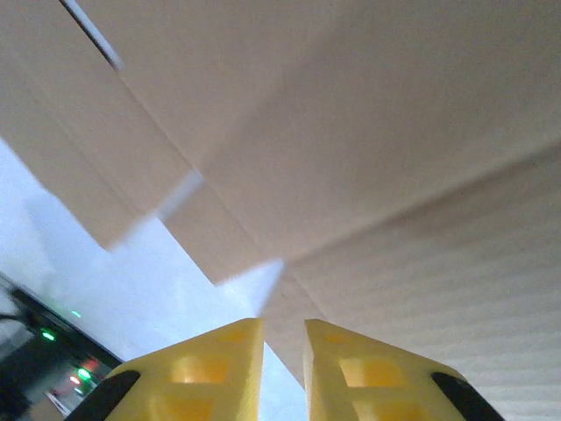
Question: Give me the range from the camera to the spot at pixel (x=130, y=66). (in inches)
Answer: 5.0in

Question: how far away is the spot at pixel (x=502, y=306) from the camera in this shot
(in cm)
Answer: 10.0cm

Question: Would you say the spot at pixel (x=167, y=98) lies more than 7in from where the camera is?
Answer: No

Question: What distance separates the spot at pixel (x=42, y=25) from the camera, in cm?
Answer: 14.2cm

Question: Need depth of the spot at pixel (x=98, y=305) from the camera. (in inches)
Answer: 11.4in

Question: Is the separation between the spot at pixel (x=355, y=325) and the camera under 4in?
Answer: No

